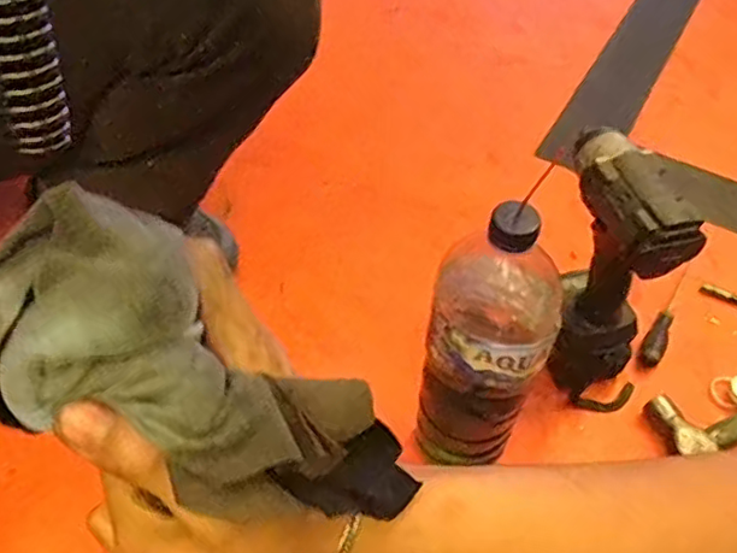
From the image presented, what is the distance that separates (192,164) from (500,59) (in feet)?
2.256

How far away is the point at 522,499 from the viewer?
0.900 ft

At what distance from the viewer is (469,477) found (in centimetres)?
27.8

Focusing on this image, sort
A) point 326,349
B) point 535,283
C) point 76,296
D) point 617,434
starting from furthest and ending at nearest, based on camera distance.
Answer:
point 326,349 > point 617,434 > point 535,283 > point 76,296

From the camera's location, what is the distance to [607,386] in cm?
70.9

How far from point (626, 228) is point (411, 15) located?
838mm

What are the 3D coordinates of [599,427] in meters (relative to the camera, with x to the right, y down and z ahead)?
(0.232, 0.151, 0.682)

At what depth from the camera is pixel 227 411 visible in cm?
21.4

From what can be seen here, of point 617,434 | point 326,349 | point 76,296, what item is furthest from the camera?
point 326,349

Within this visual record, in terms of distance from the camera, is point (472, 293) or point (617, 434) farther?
point (617, 434)

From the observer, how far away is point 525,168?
35.87 inches

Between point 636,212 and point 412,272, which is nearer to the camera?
point 636,212

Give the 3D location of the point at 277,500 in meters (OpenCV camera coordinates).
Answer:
(-0.030, 0.073, 0.223)

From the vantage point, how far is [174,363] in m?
0.213

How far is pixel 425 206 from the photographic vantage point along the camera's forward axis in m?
0.885

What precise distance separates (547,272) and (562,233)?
0.377 metres

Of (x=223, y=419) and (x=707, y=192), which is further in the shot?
(x=707, y=192)

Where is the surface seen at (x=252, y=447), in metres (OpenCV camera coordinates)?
(-0.036, 0.053, 0.213)

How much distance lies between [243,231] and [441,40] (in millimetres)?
611

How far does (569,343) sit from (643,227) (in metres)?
0.185

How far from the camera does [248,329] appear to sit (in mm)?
253

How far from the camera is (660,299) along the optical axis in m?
0.782

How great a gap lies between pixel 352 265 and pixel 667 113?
0.616 m
